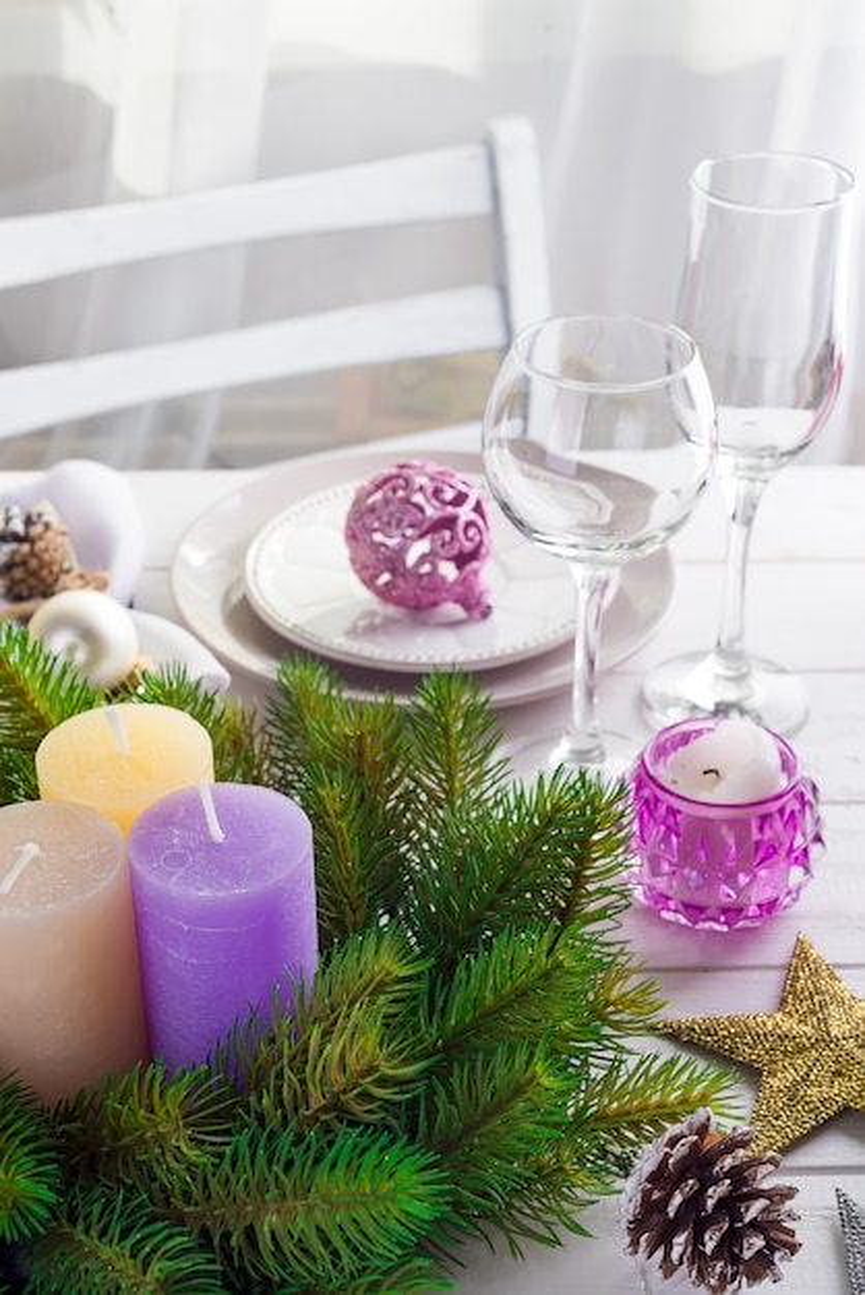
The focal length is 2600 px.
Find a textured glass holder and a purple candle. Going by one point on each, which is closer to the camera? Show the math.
Textured glass holder: at (721, 840), depth: about 96.1 cm
Purple candle: at (220, 911), depth: about 78.0 cm
Comparison: 78.0 < 96.1
Answer: purple candle
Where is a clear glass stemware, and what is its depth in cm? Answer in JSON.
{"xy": [760, 385], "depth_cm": 107.8}
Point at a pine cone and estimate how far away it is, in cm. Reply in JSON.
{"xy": [708, 1207], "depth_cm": 80.7}
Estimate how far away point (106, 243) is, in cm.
145.6
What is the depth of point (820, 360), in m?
1.08
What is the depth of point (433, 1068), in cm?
81.9
